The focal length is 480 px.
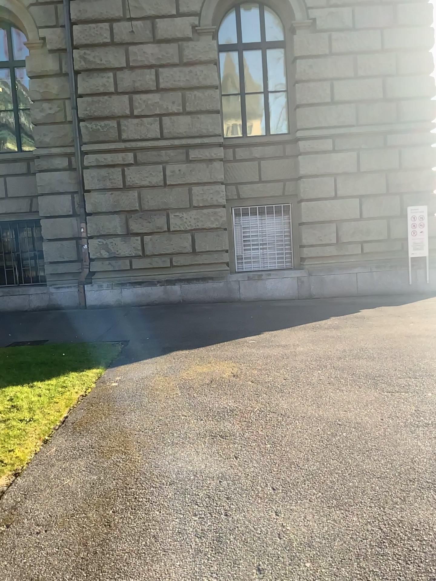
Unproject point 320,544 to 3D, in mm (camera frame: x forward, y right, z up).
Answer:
(2238, 479, -1211)

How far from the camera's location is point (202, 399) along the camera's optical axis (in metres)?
4.32

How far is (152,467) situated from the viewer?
3039mm

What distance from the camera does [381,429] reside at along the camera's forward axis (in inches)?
136

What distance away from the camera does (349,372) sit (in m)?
4.84

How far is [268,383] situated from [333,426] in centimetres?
121

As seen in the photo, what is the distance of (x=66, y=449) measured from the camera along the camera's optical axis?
336 centimetres

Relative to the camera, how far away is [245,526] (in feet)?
7.87

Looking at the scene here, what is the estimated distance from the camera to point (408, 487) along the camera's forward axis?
8.75 feet

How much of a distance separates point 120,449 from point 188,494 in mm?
809

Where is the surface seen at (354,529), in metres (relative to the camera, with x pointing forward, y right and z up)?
(2.34, 0.67, -1.19)

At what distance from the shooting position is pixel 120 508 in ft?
8.54

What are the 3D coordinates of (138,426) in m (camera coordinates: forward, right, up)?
(3.73, -0.61, -1.10)

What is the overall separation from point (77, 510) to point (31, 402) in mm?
1983

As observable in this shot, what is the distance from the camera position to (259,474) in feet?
9.47
